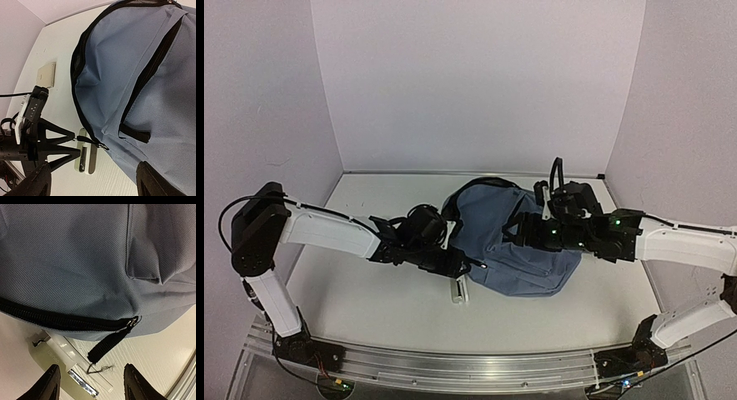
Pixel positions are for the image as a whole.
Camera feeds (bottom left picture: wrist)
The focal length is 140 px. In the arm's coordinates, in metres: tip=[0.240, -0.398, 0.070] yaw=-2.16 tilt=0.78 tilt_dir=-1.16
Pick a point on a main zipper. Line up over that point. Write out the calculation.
Main zipper: pixel (28, 313)
Where the gripper would land: (76, 359)
Offset right in the picture: about -0.046 m
Offset up in the picture: about 0.040 m
Picture right, in the arm's axes = (cos(yaw), sin(yaw)) = (cos(-2.16), sin(-2.16)) = (-0.556, -0.831)
Picture up, in the arm's axes = (-sin(yaw), cos(yaw)) = (0.831, -0.556)
Move = offset right * picture right + offset up * picture up = -0.046 * (-0.556, -0.831) + 0.040 * (0.831, -0.556) = (0.059, 0.016) m
New position = tip + move = (0.240, -0.398) + (0.059, 0.016) = (0.299, -0.382) m
Length of the move = sqrt(0.059^2 + 0.016^2) = 0.061 m
Already lined up (within 0.02 m)? 0.061 >= 0.02, so no
